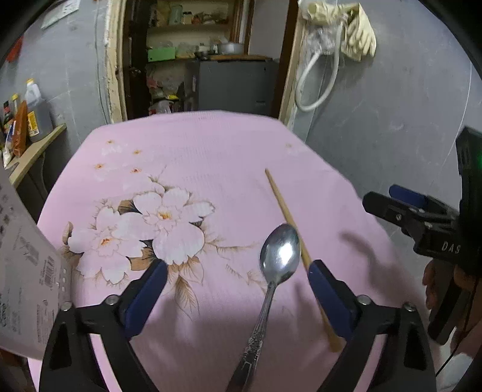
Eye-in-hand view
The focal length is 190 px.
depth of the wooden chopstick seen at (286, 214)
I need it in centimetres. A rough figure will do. 21
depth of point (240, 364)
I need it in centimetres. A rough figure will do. 10
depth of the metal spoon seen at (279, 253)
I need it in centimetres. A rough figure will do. 15
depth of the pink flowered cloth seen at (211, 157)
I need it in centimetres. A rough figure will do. 27
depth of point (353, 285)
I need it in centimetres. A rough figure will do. 15
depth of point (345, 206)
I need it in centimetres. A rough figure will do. 23
